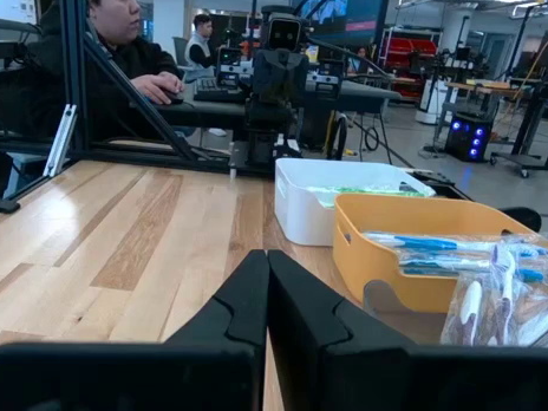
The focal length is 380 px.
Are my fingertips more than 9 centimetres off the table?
Yes

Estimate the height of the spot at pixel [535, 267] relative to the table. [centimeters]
9.1 centimetres

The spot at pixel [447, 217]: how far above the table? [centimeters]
6.6 centimetres

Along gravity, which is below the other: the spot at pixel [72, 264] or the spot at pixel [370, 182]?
The spot at pixel [72, 264]

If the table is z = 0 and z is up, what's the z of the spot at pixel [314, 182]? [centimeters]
5.0 centimetres

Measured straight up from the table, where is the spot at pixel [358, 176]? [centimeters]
6.4 centimetres

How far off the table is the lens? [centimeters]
24.4 centimetres

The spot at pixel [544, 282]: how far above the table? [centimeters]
8.4 centimetres

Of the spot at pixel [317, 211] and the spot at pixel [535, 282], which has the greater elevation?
The spot at pixel [535, 282]

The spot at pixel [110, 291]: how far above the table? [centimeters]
0.0 centimetres

